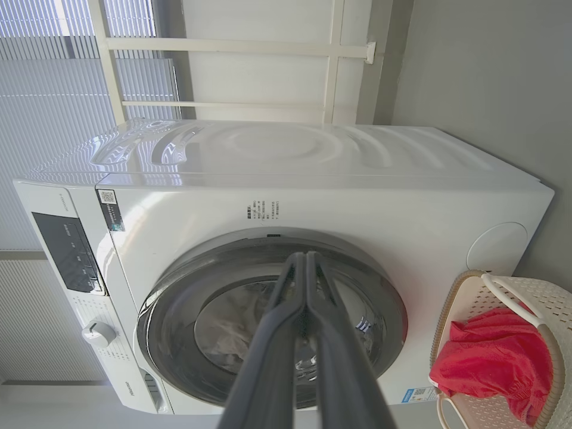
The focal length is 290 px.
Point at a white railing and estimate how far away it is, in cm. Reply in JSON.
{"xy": [329, 49], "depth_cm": 95.6}
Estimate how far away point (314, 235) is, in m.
0.409
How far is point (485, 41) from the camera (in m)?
0.566
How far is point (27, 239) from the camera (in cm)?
124.7
